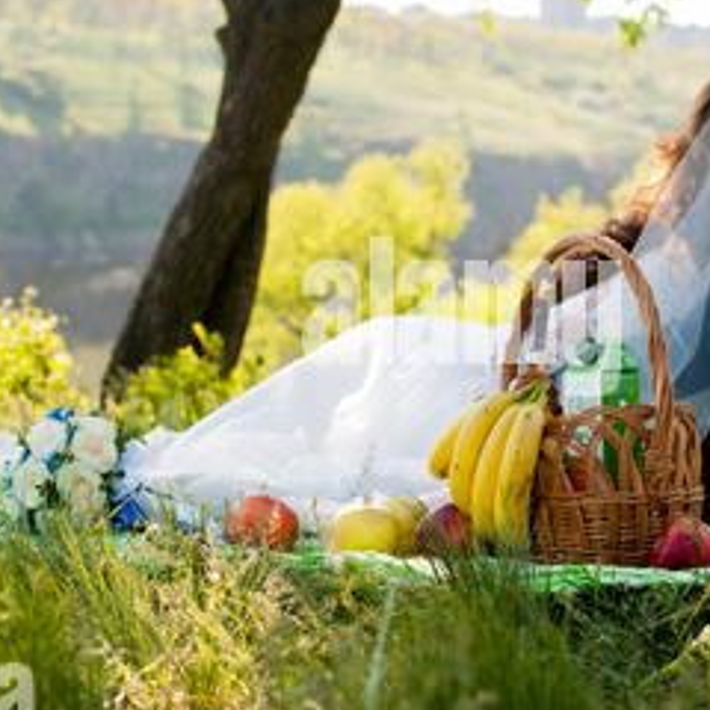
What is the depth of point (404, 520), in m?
3.102
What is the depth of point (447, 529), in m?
2.875
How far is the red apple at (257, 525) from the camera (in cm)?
295.5
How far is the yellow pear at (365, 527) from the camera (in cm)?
301.4
